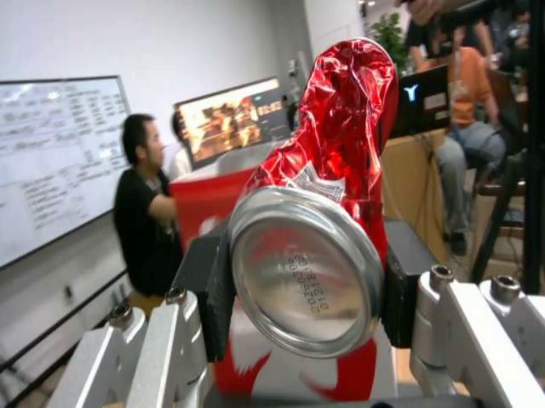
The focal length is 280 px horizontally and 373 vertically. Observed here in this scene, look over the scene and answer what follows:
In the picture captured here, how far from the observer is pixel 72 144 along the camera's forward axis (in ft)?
7.066

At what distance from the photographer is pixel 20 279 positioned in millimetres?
1974

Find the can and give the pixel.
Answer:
(318, 226)

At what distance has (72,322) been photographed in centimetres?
219.9

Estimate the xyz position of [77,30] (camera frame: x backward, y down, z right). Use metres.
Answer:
(-2.286, -1.121, -1.612)

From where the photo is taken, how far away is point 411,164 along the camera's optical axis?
4.852 feet

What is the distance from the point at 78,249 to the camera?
7.584 feet

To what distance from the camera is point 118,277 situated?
8.101 feet

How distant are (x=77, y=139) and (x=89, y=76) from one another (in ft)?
1.411

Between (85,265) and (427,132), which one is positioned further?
(85,265)

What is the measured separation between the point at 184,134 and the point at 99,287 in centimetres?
175.0

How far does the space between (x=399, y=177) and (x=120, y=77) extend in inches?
97.08

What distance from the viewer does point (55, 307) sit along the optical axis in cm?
214.7

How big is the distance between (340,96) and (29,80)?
2649 millimetres

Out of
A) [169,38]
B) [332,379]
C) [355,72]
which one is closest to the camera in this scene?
[355,72]

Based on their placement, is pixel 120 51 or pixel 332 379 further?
pixel 120 51

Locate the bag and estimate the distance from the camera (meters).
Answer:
(204, 198), 0.355 meters

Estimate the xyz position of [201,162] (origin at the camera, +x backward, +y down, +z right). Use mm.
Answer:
(-1347, -167, -339)

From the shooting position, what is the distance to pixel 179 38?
321.6cm
